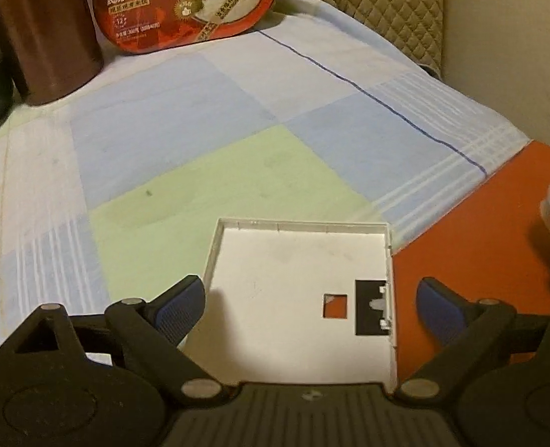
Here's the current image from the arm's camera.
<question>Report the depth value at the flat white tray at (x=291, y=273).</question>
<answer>179 millimeters</answer>
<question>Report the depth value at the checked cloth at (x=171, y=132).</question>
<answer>265 millimeters</answer>
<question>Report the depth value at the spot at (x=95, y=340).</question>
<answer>92 millimeters</answer>
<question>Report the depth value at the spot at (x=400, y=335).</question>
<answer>153 millimeters</answer>
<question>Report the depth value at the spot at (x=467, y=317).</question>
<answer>96 millimeters</answer>
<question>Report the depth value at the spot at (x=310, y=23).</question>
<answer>370 millimeters</answer>
